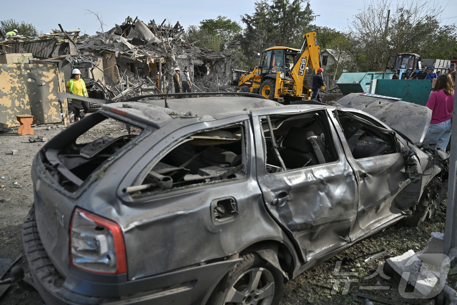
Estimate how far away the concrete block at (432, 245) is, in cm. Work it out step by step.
Endpoints: (418, 251), (443, 251)
True size ≈ 22.8 cm
Size in pixels = 443 − 418 = 25 px
Focal length ≈ 300 px
Depth = focal length × true size ÷ size in pixels = 300 × 22.8 ÷ 25 = 273.6 cm
